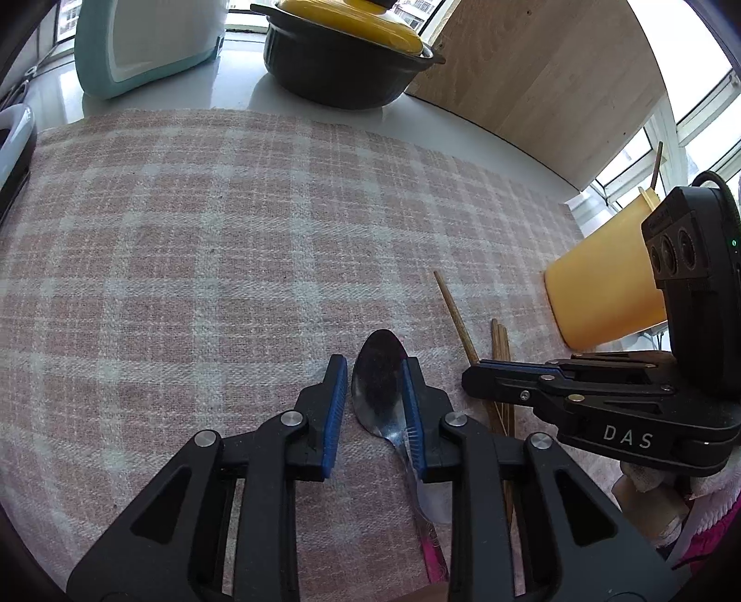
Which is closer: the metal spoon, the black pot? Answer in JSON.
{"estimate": "metal spoon"}

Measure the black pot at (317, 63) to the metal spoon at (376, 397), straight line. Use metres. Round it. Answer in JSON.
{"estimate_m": 0.24}

